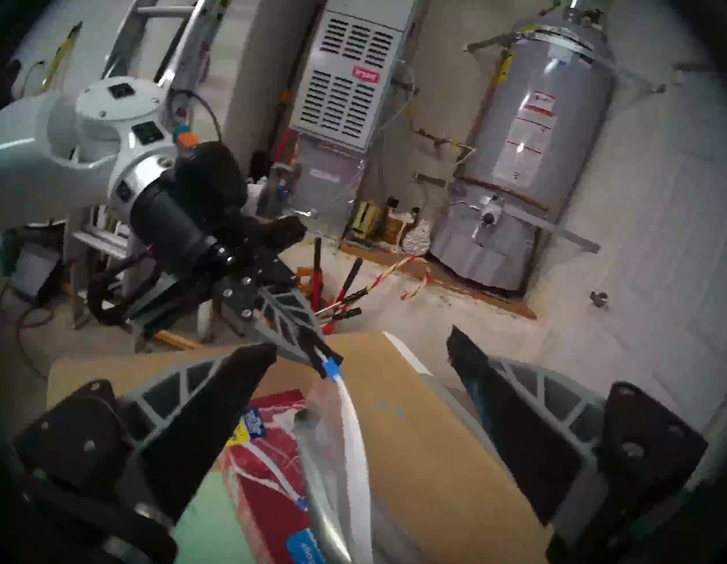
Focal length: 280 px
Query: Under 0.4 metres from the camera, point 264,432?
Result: Yes
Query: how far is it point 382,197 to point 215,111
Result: 1.062 metres
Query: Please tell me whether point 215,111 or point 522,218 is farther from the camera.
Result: Point 522,218
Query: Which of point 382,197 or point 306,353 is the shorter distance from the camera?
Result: Point 306,353
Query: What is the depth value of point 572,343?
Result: 1.201 metres
